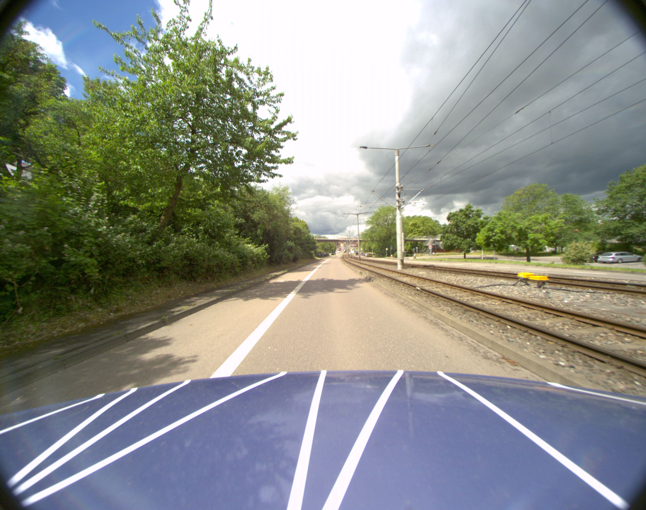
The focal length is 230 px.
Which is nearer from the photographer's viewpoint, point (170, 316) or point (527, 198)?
point (170, 316)

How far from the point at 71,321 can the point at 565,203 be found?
6706cm

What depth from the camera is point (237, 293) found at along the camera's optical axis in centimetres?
976

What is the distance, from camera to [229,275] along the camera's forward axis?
13580mm

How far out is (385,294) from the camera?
892 centimetres

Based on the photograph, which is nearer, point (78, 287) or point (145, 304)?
point (78, 287)

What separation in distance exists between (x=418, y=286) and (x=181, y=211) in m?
11.4

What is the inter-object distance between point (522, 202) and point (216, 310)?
66647 mm

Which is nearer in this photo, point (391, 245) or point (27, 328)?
point (27, 328)

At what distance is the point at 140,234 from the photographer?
867 cm

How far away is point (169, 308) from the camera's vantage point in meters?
7.23

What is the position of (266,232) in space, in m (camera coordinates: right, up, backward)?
(-5.62, 2.39, -21.99)

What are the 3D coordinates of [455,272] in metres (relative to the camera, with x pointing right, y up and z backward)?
(8.52, -0.95, -14.73)

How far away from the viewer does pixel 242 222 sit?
63.9 feet

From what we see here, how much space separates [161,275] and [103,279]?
92.3 inches

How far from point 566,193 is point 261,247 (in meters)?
60.2

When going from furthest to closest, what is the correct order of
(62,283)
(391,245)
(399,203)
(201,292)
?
(391,245) → (399,203) → (201,292) → (62,283)

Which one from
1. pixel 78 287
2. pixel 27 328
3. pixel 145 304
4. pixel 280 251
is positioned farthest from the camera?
pixel 280 251

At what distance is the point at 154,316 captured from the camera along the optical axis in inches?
244

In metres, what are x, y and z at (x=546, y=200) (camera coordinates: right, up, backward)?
(44.34, 11.40, -45.28)

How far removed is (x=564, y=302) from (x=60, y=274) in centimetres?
1253

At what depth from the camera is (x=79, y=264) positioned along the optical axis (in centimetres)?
495

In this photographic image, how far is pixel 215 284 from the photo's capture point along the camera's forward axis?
11498 millimetres
